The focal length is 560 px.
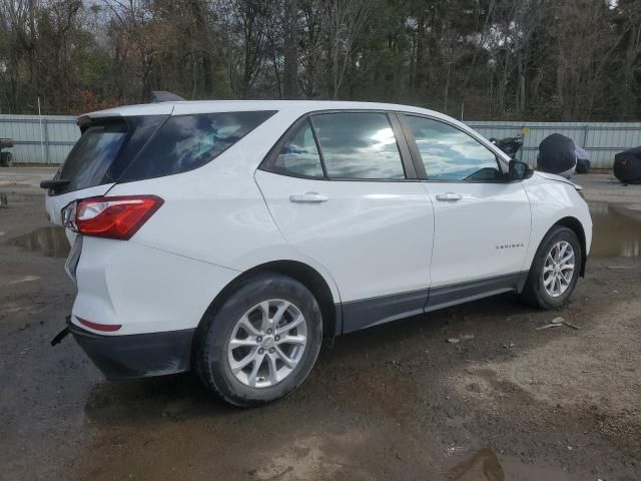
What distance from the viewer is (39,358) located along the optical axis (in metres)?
4.05

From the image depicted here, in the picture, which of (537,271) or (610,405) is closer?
(610,405)

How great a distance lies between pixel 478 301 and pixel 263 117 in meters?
3.06

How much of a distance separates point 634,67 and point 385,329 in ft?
104

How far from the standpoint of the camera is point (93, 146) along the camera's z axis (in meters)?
3.30

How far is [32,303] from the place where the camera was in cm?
522

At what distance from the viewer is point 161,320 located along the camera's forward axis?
2.89 meters

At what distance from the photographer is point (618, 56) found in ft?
102

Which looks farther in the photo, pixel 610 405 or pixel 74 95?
pixel 74 95

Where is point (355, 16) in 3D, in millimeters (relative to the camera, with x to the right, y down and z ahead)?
(1248, -8083, 20234)

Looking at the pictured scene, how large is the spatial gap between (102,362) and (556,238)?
3.77 metres

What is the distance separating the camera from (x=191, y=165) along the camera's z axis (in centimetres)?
304

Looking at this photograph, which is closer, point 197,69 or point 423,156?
point 423,156

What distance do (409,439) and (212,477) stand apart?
105 cm

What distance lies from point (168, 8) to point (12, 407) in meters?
27.0

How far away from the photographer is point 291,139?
3.37m

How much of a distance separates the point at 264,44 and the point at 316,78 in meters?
3.79

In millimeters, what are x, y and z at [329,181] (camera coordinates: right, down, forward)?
(52, -358, 3424)

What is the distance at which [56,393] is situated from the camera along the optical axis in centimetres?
354

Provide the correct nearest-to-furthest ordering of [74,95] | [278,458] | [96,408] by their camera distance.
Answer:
[278,458] < [96,408] < [74,95]

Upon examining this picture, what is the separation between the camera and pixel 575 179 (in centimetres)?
1841

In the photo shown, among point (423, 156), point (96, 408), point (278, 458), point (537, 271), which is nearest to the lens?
point (278, 458)

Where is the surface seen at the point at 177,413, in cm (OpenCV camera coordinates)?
(-84, 101, 329)
